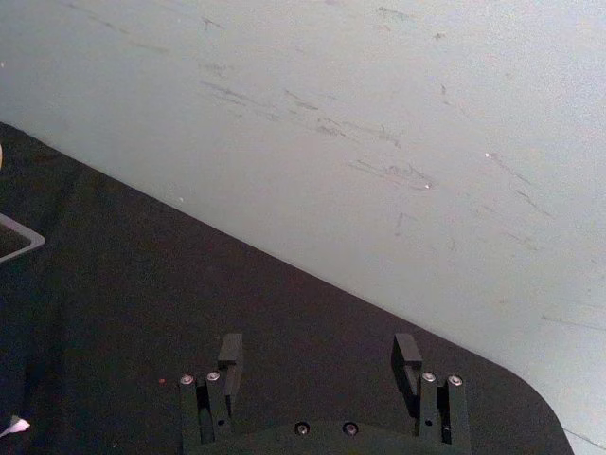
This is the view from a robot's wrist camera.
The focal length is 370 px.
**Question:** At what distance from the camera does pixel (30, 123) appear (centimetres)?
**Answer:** Approximately 50.1 cm.

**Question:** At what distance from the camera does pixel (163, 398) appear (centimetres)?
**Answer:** Approximately 26.6 cm.

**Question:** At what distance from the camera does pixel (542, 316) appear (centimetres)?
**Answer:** Approximately 40.8 cm.

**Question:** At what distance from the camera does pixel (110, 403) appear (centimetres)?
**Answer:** Approximately 25.1 cm.

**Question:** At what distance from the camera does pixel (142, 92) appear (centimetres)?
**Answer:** Approximately 44.0 cm.

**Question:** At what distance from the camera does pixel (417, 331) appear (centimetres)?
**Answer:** Approximately 42.0 cm.

